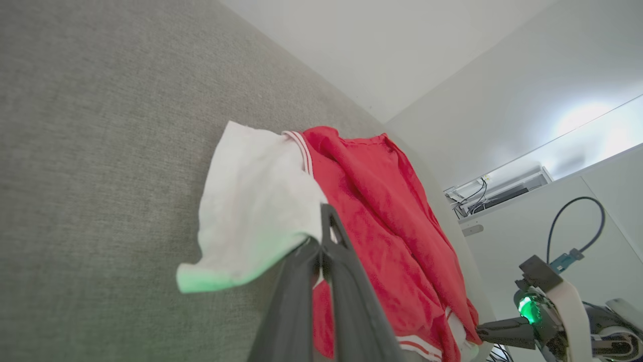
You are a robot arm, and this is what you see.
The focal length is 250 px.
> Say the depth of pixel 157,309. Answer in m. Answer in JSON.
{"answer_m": 0.116}
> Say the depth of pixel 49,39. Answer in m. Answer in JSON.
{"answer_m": 0.132}
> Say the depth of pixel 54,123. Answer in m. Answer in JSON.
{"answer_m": 0.117}
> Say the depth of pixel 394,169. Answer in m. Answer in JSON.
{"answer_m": 0.357}
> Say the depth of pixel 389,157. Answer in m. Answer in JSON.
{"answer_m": 0.365}
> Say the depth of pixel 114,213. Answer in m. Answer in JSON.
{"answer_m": 0.119}
